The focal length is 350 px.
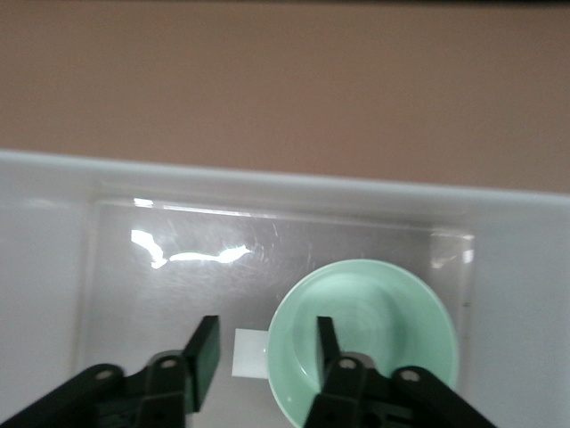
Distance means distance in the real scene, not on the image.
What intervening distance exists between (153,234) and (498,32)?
0.317m

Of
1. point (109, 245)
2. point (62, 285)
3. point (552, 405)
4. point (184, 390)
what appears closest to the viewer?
point (184, 390)

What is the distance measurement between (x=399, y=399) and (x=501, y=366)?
166mm

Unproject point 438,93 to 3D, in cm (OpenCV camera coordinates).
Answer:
(12.0, -9.9, 27.2)

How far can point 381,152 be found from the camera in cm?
26.9

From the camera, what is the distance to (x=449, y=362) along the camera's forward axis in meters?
0.221

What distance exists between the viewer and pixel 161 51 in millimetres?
275

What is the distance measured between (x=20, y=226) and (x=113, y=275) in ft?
0.250

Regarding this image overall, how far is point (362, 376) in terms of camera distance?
4.35 inches

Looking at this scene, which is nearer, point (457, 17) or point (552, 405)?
point (552, 405)

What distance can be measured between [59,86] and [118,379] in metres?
0.262

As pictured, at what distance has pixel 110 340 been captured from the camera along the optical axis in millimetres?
262

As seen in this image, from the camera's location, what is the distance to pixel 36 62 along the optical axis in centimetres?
27.5

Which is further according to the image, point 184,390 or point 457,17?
point 457,17

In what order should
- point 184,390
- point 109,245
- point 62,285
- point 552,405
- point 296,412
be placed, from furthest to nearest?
point 109,245 > point 62,285 > point 296,412 > point 552,405 > point 184,390

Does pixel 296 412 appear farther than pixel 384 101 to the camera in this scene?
No

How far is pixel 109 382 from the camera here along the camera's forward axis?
0.345ft

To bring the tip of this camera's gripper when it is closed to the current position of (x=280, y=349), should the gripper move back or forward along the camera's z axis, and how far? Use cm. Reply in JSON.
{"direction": "forward", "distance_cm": 7.7}

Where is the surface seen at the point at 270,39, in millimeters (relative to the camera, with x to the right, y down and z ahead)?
(-14, -143, 275)

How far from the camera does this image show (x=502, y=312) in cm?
22.7

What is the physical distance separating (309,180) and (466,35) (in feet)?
0.705

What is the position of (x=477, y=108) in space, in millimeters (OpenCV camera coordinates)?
(150, -87, 271)

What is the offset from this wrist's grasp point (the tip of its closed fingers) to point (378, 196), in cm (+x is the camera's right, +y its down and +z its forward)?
(6.0, -7.4, 2.5)

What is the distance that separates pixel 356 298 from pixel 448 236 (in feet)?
0.279

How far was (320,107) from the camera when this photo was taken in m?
0.271

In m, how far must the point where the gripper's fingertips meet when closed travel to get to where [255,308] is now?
0.100

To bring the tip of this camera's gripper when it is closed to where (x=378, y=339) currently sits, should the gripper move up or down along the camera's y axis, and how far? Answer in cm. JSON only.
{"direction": "down", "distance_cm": 3.0}
